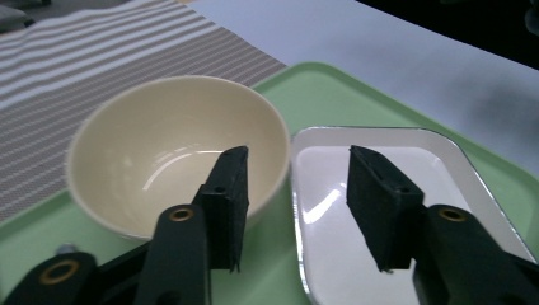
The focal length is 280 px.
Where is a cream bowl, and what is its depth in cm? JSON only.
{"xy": [150, 141], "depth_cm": 19.7}
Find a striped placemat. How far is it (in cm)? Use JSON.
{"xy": [88, 54], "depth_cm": 31.6}
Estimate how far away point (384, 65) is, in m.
0.354
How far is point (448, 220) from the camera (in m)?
0.064
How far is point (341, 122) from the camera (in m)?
0.272
